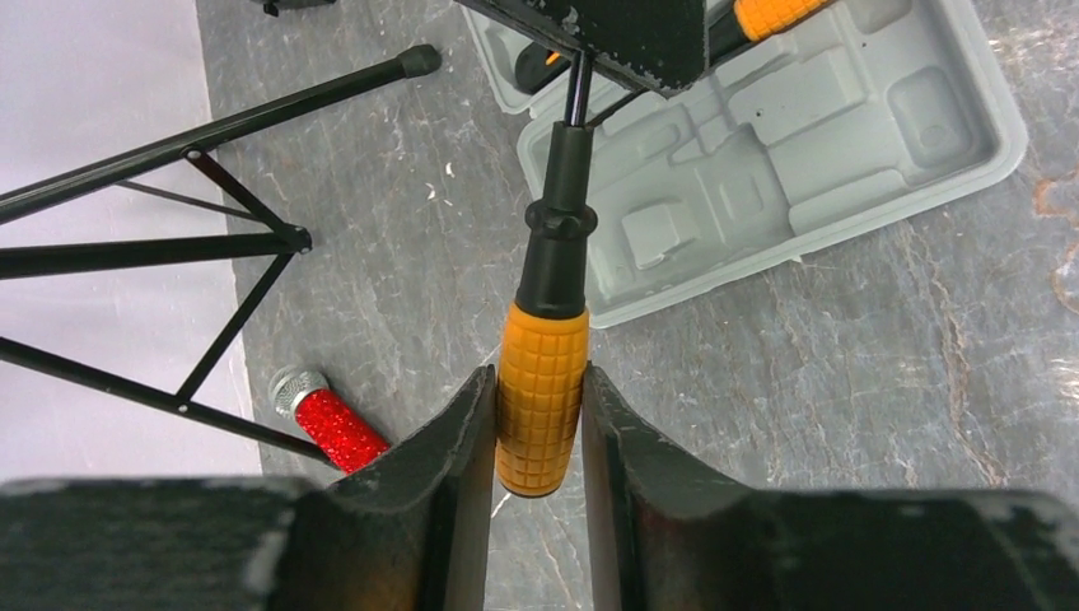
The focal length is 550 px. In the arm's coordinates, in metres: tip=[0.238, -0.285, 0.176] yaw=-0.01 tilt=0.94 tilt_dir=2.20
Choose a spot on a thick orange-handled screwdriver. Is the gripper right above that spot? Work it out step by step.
Thick orange-handled screwdriver: pixel (545, 343)
Where the gripper would land: (748, 300)
Error right in the image ~ 0.015 m (as if seen from straight overhead; perspective puts the point's pixel left of the landing spot)
Error up in the image ~ 0.014 m (as if seen from straight overhead; perspective puts the point's pixel below the landing spot)
Image right, in the arm's axes = (cos(yaw), sin(yaw)) = (cos(-0.01), sin(-0.01)) = (1.000, -0.010)
Image up, in the arm's axes = (-sin(yaw), cos(yaw)) = (0.010, 1.000)
Move = error right * image right + error up * image up = 0.015 * (1.000, -0.010) + 0.014 * (0.010, 1.000) = (0.015, 0.014) m
New position = tip + move = (0.238, -0.285) + (0.015, 0.014) = (0.253, -0.271) m
Distance to move = sqrt(0.015**2 + 0.014**2) = 0.021 m
Lined up (within 0.02 m)? 0.021 >= 0.02, so no
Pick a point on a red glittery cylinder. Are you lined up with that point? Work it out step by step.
Red glittery cylinder: pixel (346, 438)
Where the gripper would land: (748, 300)
Error right in the image ~ -0.308 m
Error up in the image ~ -0.141 m
Image right, in the arm's axes = (cos(yaw), sin(yaw)) = (cos(-0.01), sin(-0.01)) = (1.000, -0.010)
Image up, in the arm's axes = (-sin(yaw), cos(yaw)) = (0.010, 1.000)
Move = error right * image right + error up * image up = -0.308 * (1.000, -0.010) + (-0.141) * (0.010, 1.000) = (-0.309, -0.138) m
New position = tip + move = (0.238, -0.285) + (-0.309, -0.138) = (-0.071, -0.423) m
Distance to move = sqrt((-0.309)**2 + (-0.138)**2) = 0.338 m
Lined up (within 0.02 m)? 0.338 >= 0.02, so no
